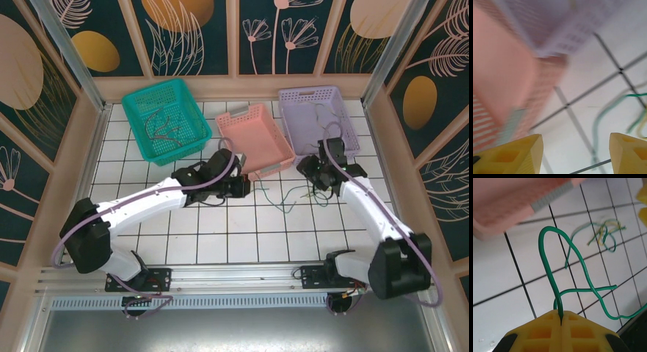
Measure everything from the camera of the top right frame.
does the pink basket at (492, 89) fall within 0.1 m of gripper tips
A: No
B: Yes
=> A
